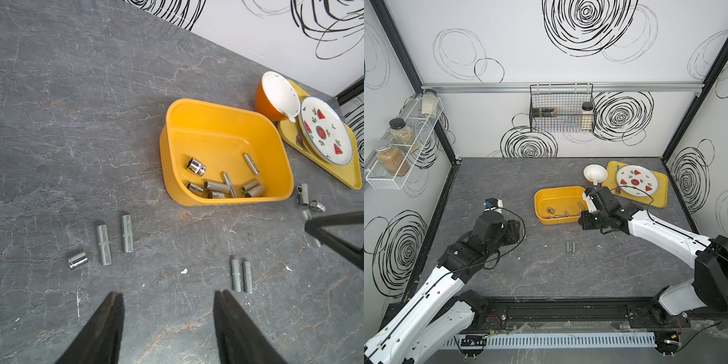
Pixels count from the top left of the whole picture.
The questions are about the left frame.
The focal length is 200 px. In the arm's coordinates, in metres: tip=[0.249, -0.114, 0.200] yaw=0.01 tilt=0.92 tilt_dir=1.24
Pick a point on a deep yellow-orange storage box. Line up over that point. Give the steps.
Deep yellow-orange storage box: pixel (210, 126)
Spot straight below the gripper: (106, 281)
Offset right in the image ≈ 0.163 m
Offset up in the image ≈ 0.254 m
Image right, in the arm's axes = (cos(yaw), sin(yaw)) = (cos(0.01), sin(0.01)) = (1.000, 0.010)
Image up, in the arm's axes = (-sin(yaw), cos(yaw)) = (-0.010, 1.000)
Move = offset right × image right + offset up × image up = 0.163 × (1.000, 0.010) + 0.254 × (-0.010, 1.000) = (0.160, 0.256) m
Goal = tip + move = (0.249, -0.114) + (0.160, 0.256) = (0.409, 0.142) m
Length of the move = √(0.160² + 0.256²) = 0.302 m
Lined up before moving (within 0.02 m)? 0.302 ≥ 0.02, so no
